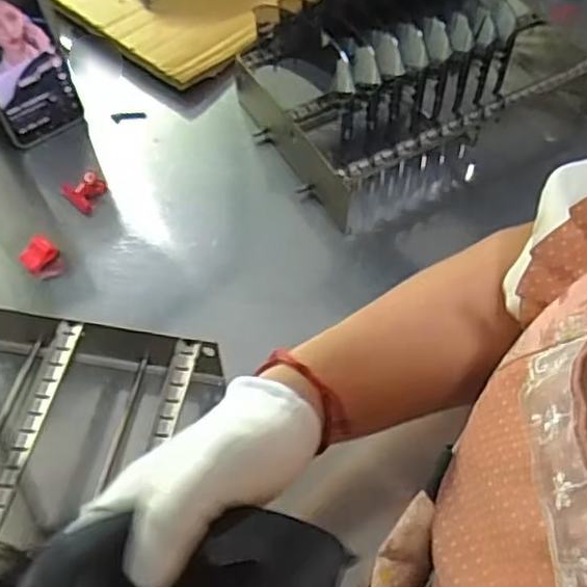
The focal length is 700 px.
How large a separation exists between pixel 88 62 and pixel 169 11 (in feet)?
0.35

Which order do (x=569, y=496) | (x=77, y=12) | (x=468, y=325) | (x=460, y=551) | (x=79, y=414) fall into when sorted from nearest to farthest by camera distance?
(x=569, y=496) → (x=460, y=551) → (x=468, y=325) → (x=79, y=414) → (x=77, y=12)

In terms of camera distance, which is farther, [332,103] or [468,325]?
[332,103]

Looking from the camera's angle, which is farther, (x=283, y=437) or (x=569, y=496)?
(x=283, y=437)

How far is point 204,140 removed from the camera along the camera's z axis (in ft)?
2.31

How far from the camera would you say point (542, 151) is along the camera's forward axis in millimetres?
823

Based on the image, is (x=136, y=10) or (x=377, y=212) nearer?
(x=377, y=212)

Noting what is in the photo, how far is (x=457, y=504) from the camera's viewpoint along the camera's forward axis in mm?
320

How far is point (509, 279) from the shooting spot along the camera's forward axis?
0.38 metres

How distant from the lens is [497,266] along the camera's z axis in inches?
16.14

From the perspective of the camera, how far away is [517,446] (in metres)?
0.28

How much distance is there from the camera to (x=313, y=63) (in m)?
0.67

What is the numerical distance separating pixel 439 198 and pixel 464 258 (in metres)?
0.29

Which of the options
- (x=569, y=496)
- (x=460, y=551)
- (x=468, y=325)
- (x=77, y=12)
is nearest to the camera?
(x=569, y=496)

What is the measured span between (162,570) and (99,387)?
0.35 m

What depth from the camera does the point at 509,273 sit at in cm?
38.5

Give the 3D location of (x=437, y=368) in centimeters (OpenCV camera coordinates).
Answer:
(8.0, 4.1, 38.2)

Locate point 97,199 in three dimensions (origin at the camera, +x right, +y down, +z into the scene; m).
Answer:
(-0.184, -0.088, 0.658)

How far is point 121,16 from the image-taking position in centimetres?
75.5

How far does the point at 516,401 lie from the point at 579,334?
0.127ft

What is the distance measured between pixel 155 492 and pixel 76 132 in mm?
519

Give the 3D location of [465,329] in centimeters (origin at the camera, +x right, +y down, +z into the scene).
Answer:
(9.7, 2.0, 38.9)

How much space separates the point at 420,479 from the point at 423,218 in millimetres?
259
